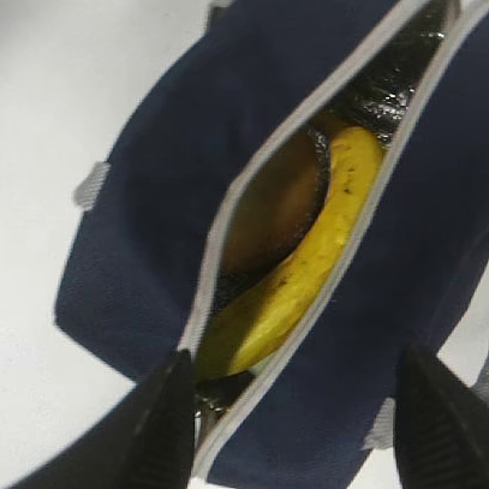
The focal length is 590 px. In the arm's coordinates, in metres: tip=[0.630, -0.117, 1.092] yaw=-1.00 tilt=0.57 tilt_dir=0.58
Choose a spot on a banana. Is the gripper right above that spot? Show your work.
Banana: at (260, 318)
Going straight down, the gripper lands at: (289, 373)
Gap right in the image ≈ -0.011 m
Gap up in the image ≈ 0.020 m
Image right, in the arm's axes = (cos(yaw), sin(yaw)) = (cos(-1.00), sin(-1.00)) = (0.540, -0.841)
Image up, in the arm's axes = (-sin(yaw), cos(yaw)) = (0.841, 0.540)
Move = gap right × image right + gap up × image up = -0.011 × (0.540, -0.841) + 0.020 × (0.841, 0.540) = (0.011, 0.020) m
New position = tip + move = (0.630, -0.117) + (0.011, 0.020) = (0.641, -0.097) m
Distance to move = √(0.011² + 0.020²) = 0.023 m
Lined up (within 0.02 m)? 0.023 ≥ 0.02, so no
